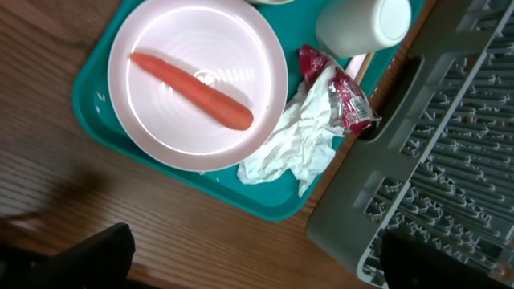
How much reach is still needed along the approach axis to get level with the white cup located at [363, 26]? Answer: ~8.9 inches
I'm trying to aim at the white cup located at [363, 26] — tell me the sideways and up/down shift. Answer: right: 4.4 inches; up: 2.5 inches
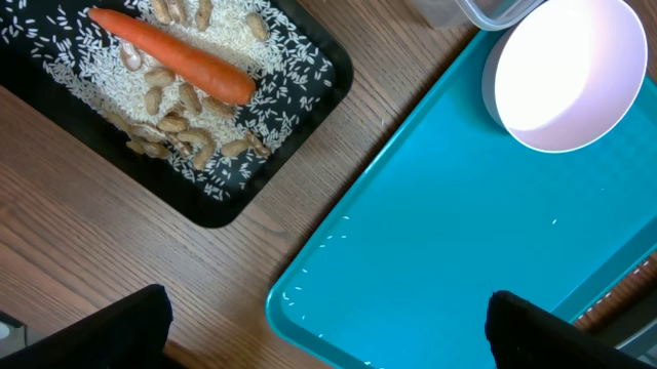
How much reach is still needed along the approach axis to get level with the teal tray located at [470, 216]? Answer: ~8.6 inches
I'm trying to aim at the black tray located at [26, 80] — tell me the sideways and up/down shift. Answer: left: 9.4 inches; up: 1.3 inches
